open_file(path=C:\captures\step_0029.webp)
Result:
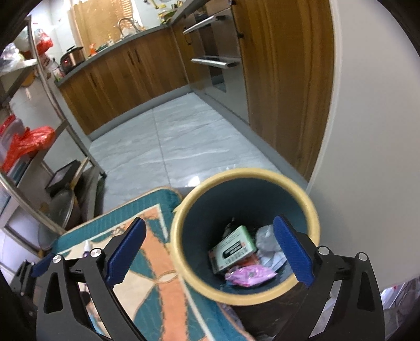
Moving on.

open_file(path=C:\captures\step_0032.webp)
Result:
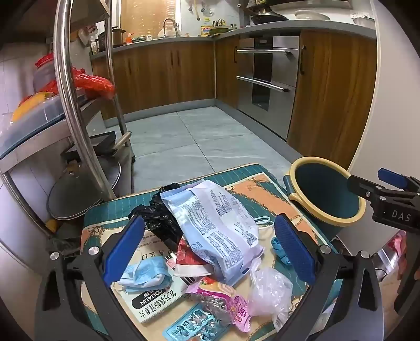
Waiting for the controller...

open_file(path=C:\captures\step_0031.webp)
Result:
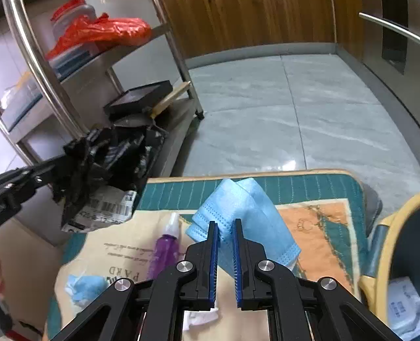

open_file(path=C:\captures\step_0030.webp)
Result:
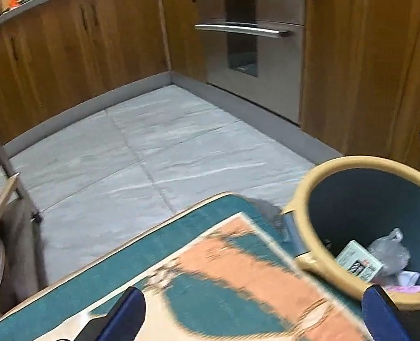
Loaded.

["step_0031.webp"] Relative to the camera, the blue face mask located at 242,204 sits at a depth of 0.132 metres.
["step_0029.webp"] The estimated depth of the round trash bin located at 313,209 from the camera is 0.234 metres.
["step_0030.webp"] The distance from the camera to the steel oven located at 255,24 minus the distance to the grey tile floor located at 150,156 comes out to -0.200 metres.
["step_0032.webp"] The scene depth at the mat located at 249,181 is 0.402 metres.
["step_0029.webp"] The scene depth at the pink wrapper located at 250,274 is 0.284 metres.
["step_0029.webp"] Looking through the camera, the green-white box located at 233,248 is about 0.350 metres away.
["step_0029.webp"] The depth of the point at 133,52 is 1.004 metres.
